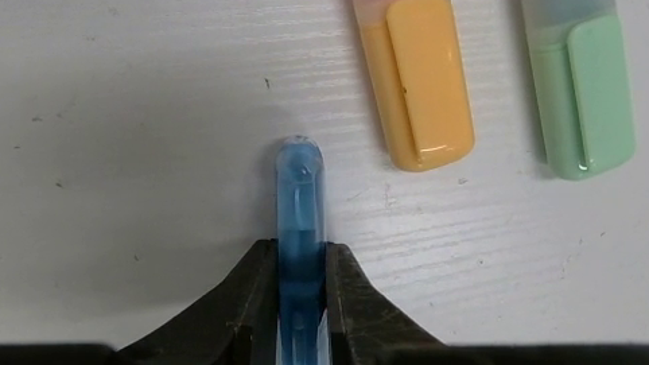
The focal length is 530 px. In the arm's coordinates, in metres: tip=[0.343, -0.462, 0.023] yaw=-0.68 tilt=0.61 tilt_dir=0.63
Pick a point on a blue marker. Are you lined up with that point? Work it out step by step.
Blue marker: at (302, 318)
Where the gripper would land if lowered straight down: (304, 252)
Error right in the picture ≈ -0.003 m
Error up in the picture ≈ -0.012 m
Picture right, in the arm's axes = (cos(yaw), sin(yaw)) = (cos(-0.68), sin(-0.68)) = (0.778, -0.629)
Picture up, in the arm's axes = (-sin(yaw), cos(yaw)) = (0.629, 0.778)
Move = error right × picture right + error up × picture up = -0.003 × (0.778, -0.629) + (-0.012) × (0.629, 0.778) = (-0.010, -0.007) m
Target = tip + move = (0.343, -0.462) + (-0.010, -0.007) = (0.333, -0.469) m
Length of the move = √((-0.010)² + (-0.007)²) = 0.012 m
Lined up (within 0.02 m)? 0.012 < 0.02, so yes
